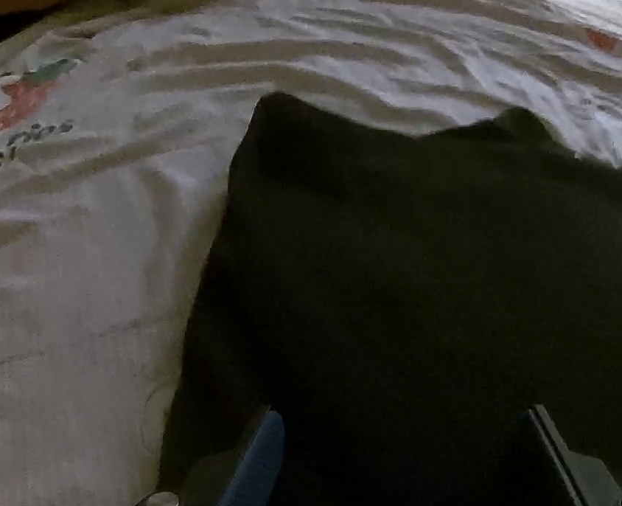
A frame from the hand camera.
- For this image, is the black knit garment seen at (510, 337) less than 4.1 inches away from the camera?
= no
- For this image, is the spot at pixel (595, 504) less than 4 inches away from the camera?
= yes
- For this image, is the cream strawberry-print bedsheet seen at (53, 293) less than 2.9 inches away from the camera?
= no
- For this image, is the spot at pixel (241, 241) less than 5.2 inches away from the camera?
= no
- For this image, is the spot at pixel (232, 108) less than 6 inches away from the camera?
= no
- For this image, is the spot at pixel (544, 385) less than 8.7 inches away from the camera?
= yes
